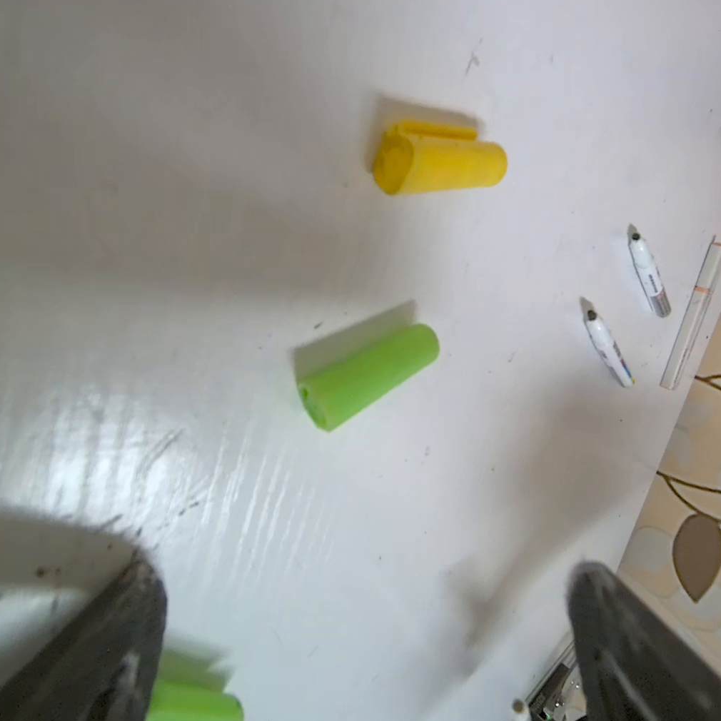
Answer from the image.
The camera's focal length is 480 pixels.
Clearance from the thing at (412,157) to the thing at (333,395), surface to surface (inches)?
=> Roughly 1.3 inches.
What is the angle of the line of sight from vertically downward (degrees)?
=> Roughly 52°.
